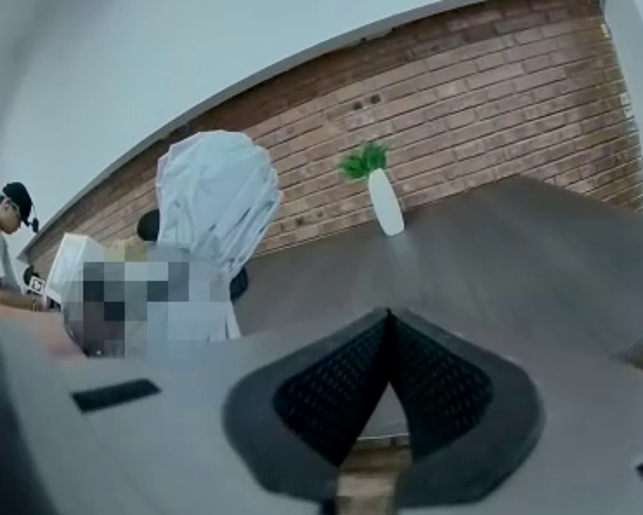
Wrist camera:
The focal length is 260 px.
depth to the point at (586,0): 34.0 cm
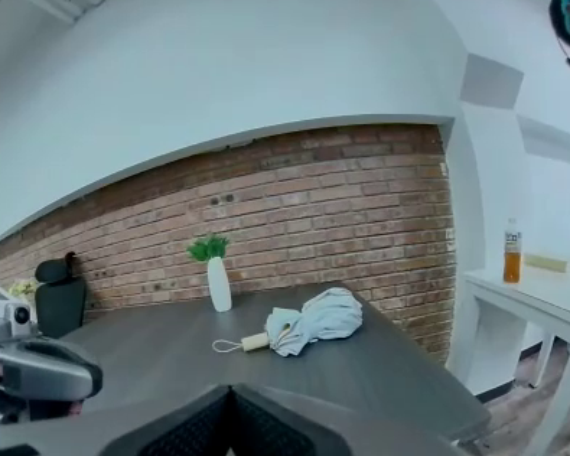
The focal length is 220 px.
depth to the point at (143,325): 64.2 cm
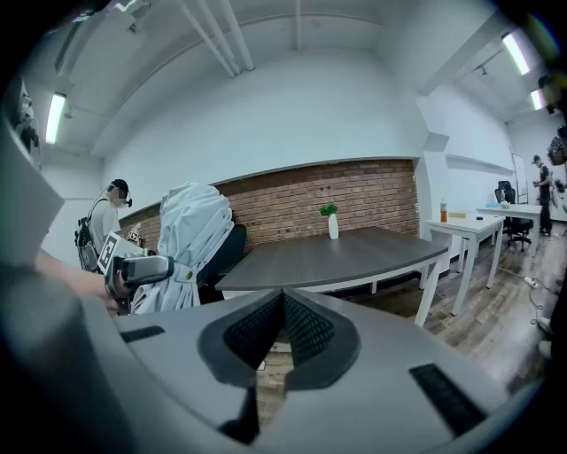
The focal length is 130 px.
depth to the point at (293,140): 109.1 cm
